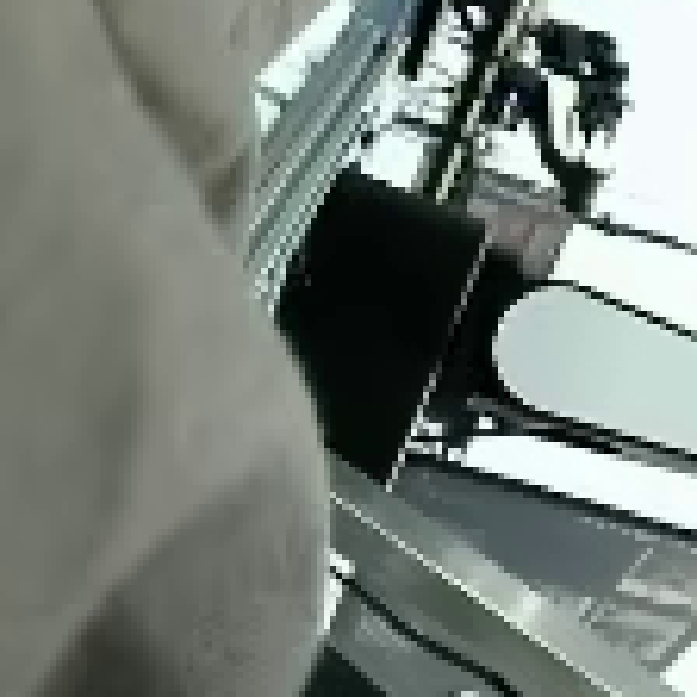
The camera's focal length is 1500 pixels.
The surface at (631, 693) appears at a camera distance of 17.0 inches.
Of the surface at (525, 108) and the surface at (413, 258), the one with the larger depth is the surface at (525, 108).
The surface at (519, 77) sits 105.1 inches from the camera.
